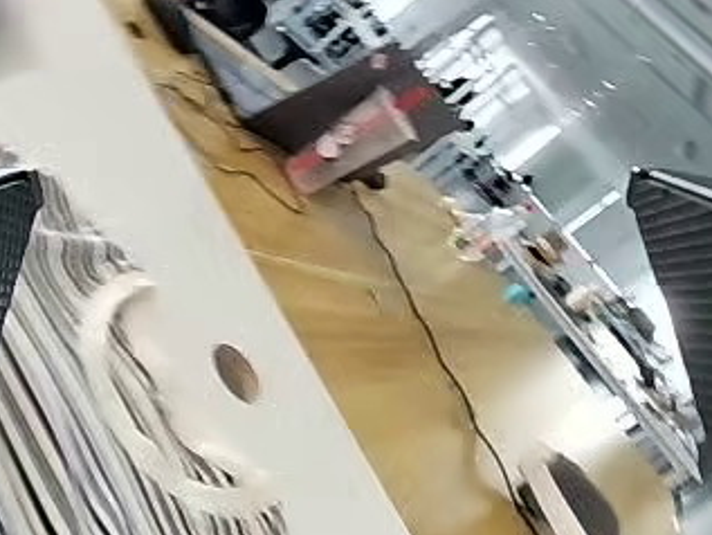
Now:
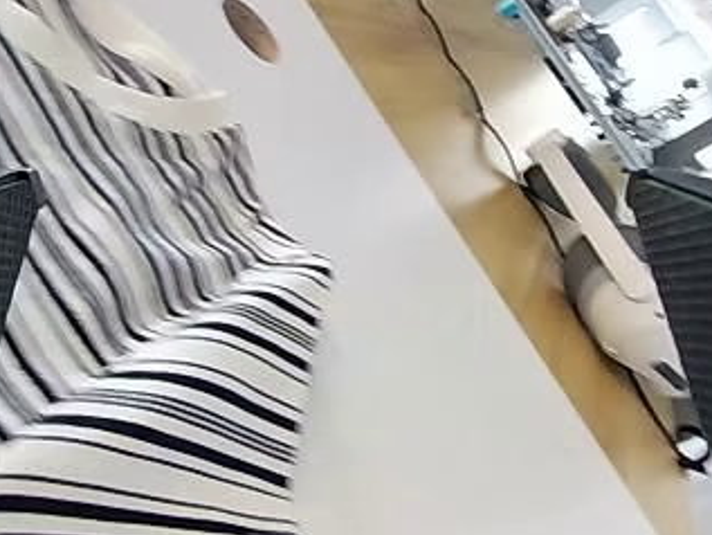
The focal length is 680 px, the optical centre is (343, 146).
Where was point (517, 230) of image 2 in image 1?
out of view
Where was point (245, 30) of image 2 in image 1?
[232, 373]
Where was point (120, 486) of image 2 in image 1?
out of view
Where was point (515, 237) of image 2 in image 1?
out of view
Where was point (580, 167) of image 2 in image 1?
[571, 491]
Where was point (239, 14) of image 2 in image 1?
[229, 359]
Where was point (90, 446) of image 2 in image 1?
out of view
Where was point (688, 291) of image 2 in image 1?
on the gripper
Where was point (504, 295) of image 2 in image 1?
out of view
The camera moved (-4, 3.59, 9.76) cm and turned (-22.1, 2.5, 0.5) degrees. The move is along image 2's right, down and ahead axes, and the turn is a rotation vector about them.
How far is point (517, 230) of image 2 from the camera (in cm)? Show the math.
Match in image 1: out of view, so can't triangulate
Depth by eye ~ 58.3 cm
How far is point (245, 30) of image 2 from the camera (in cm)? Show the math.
Match in image 1: (232, 373)
Lens distortion: small
With the camera's turn undone = (232, 373) rotated by (22.1, -2.5, -0.5) degrees = (208, 104)
Shift in y = 104 - 30 = 74 px
Pixels from centre = 104 - 146 = -42 px
Depth = (focal length * move down - pixels from centre * move ahead) / shift = (680 * 3.59 - (-42) * 9.76) / 74 = (2441.2 - (-409.92)) / 74 = 2851.12 / 74 = 38.5 cm
